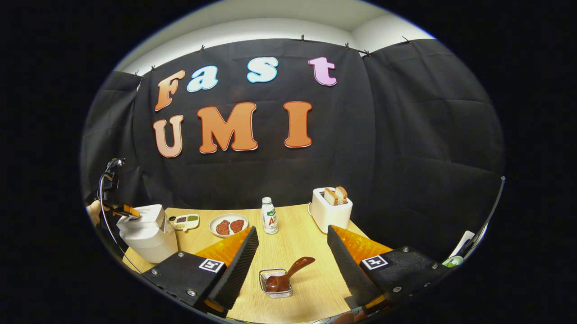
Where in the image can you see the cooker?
(146, 234)

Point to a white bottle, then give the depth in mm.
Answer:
(269, 216), 525 mm

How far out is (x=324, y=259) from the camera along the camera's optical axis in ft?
1.240

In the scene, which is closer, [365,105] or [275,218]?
[275,218]

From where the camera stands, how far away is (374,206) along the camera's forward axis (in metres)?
0.870

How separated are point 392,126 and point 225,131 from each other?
104.3 cm

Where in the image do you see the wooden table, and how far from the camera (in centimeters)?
(307, 243), 47.9 centimeters

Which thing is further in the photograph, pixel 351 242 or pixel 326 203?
pixel 326 203

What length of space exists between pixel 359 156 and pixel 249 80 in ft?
2.978

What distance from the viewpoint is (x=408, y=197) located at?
61.9 centimetres

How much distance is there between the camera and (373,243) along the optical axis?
89 millimetres

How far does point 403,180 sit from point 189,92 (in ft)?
4.795

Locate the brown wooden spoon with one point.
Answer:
(288, 272)

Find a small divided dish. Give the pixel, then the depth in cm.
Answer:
(185, 221), 57.4 cm

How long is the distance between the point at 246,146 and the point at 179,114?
52.9 centimetres

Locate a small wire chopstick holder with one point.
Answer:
(279, 294)

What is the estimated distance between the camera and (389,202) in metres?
0.755

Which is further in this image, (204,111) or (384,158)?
(384,158)

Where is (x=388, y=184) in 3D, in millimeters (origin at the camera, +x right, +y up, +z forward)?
(634, -148, 779)

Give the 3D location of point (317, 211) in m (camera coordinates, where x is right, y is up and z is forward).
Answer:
(0.112, -0.232, 0.598)

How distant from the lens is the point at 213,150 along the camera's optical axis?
743 millimetres

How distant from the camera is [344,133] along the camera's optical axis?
2.923ft

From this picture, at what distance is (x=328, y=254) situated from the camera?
39.8cm
